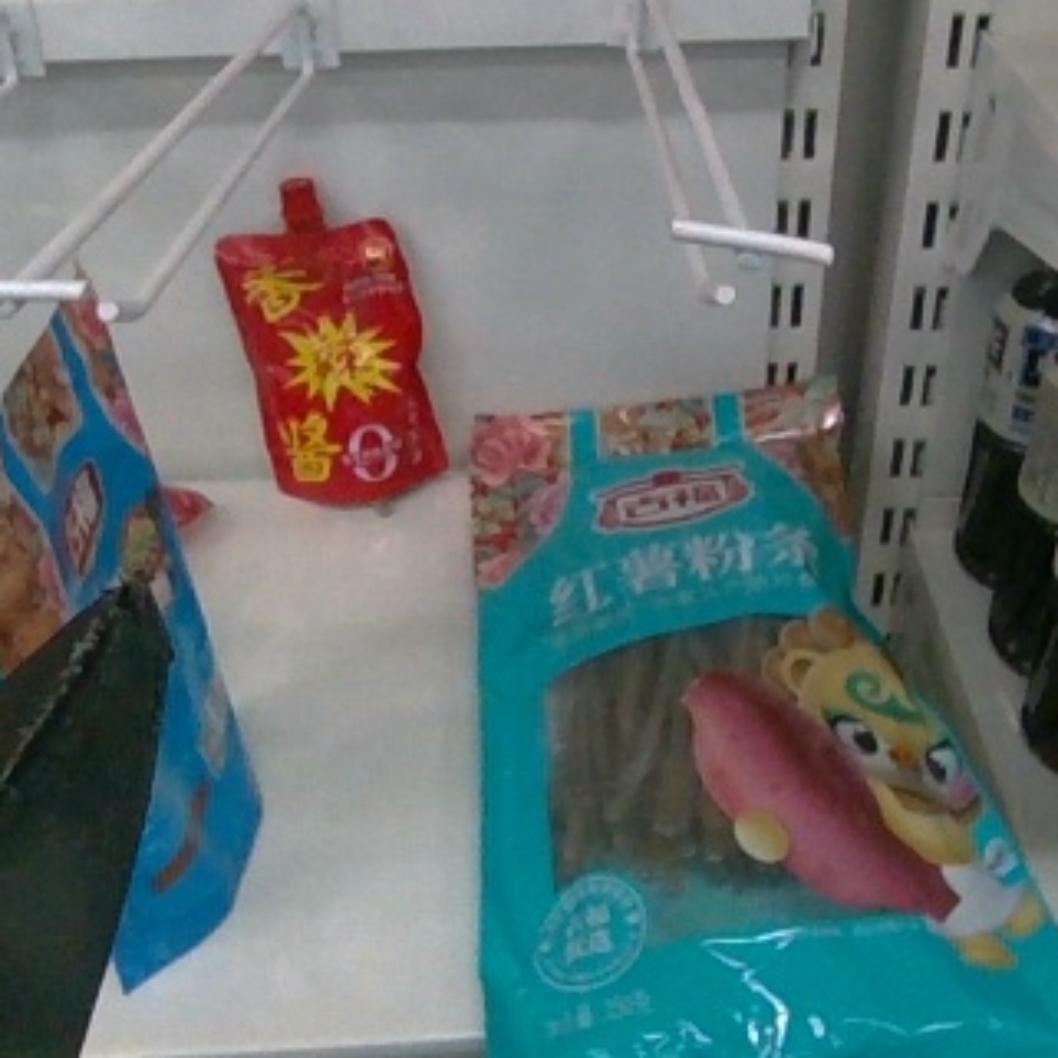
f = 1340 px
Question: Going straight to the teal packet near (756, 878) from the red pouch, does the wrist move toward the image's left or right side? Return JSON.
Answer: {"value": "right"}

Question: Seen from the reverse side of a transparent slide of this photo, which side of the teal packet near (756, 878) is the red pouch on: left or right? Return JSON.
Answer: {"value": "right"}

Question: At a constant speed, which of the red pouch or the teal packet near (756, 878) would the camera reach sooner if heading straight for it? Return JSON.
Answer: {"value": "the teal packet"}

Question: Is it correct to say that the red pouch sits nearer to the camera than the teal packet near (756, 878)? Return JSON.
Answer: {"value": "no"}

